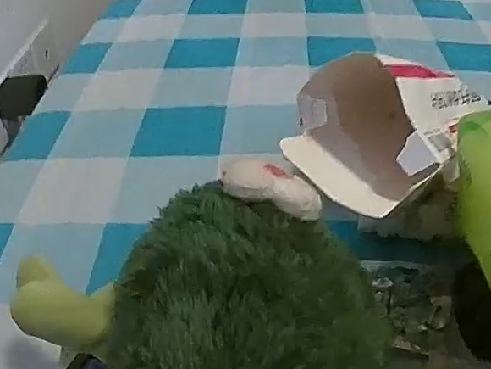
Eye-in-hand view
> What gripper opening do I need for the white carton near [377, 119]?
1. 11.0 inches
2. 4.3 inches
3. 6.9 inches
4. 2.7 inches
4
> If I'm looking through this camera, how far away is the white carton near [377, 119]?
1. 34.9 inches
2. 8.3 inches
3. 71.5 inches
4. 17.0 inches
2
